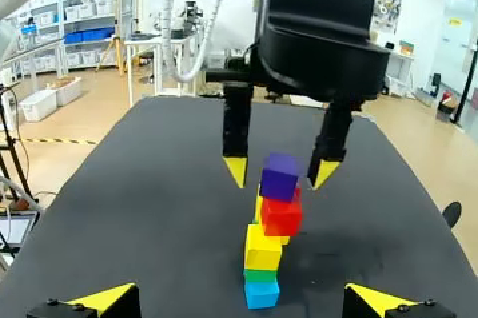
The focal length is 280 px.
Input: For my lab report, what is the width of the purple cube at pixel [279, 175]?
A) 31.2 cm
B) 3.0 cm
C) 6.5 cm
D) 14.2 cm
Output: B
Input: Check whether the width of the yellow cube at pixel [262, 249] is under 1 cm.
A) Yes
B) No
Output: B
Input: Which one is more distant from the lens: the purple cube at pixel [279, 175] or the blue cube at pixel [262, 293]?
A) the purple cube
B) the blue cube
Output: B
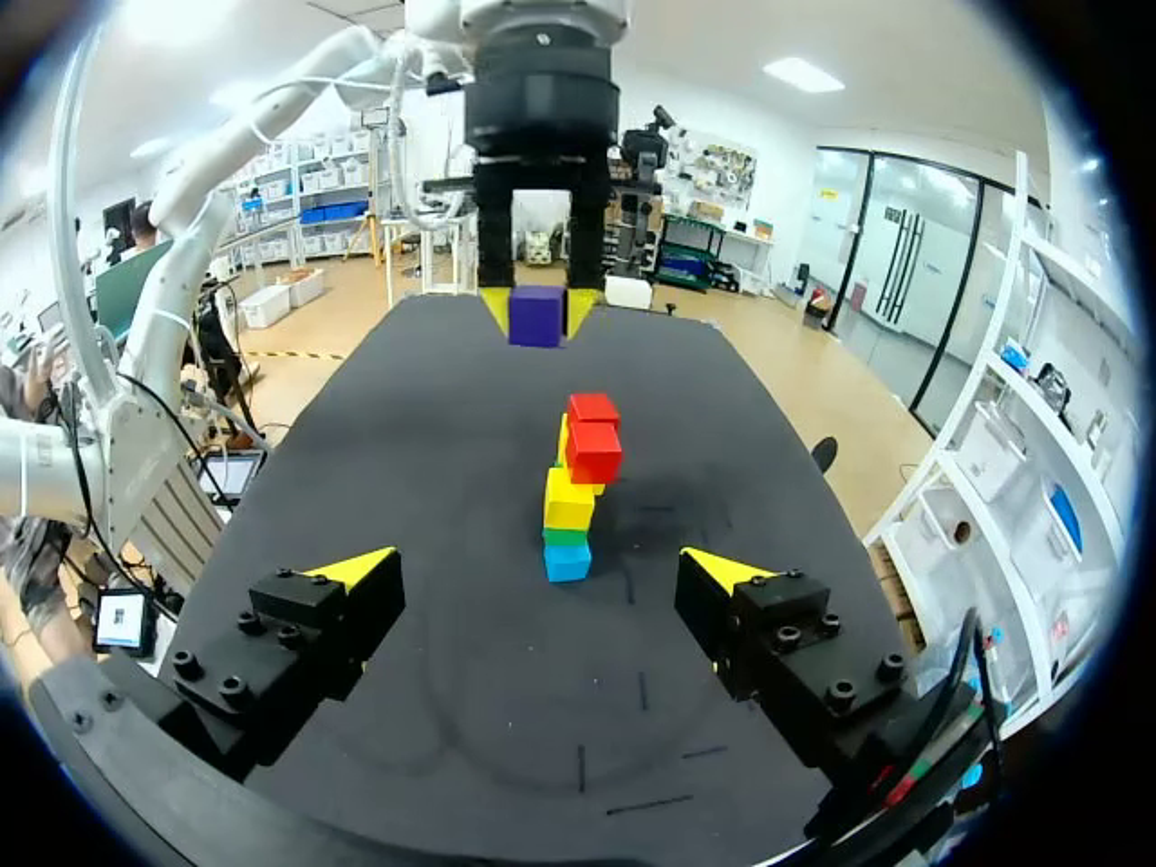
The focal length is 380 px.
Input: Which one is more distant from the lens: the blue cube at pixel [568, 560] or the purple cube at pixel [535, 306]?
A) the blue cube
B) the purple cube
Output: A
